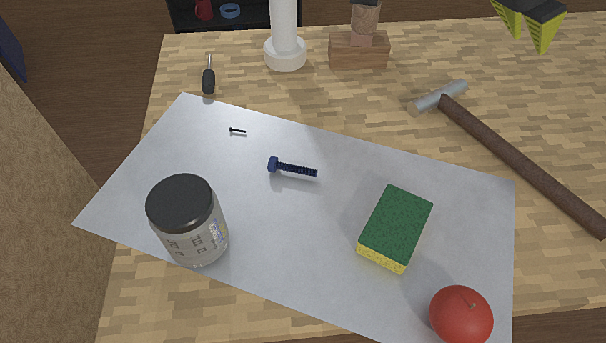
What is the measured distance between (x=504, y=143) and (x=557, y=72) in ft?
0.847

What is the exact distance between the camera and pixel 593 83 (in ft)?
2.095

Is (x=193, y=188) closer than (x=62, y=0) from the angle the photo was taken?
Yes

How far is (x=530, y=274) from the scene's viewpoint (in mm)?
432

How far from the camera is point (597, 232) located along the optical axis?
0.448 m

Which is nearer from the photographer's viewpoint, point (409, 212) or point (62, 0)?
point (409, 212)

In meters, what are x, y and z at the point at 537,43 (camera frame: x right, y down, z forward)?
(0.222, -0.121, 0.345)

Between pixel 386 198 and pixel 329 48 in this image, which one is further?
pixel 329 48

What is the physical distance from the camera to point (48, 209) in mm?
873

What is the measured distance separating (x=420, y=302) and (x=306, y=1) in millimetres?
2102

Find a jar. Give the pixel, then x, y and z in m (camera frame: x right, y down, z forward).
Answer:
(187, 219), at (-0.115, 0.048, 0.362)

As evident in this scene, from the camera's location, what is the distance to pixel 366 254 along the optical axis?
17.10 inches

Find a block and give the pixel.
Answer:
[357, 54]

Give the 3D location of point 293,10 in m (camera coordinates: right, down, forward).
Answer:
(-0.015, -0.258, 0.582)

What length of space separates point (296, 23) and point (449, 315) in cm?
48.8

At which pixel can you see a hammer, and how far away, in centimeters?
[509,155], 51.4 centimeters

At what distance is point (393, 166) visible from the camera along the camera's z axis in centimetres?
52.8

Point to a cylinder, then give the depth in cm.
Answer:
(365,18), 58.4 cm

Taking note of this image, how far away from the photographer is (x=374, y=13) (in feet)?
1.904

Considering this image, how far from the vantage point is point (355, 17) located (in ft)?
1.945

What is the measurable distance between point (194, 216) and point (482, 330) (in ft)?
0.985
